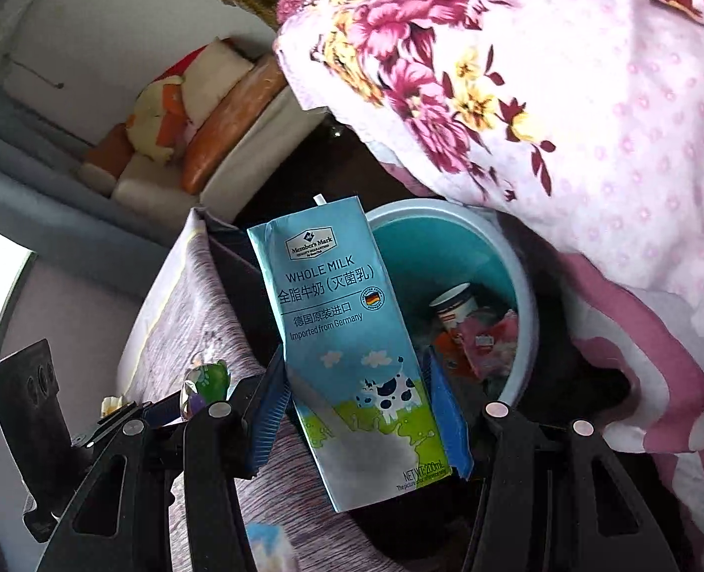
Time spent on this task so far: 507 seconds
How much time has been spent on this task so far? So far, 507 seconds have been spent on this task.
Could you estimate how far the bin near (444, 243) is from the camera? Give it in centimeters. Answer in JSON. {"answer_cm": 30.2}
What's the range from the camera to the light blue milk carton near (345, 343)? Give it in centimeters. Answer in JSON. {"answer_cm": 11.0}
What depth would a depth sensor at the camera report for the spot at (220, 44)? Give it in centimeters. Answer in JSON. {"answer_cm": 109.5}
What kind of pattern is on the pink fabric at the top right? Floral
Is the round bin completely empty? No, there are some items inside the bin.
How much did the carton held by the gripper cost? The photo can't tell us what the carton cost.
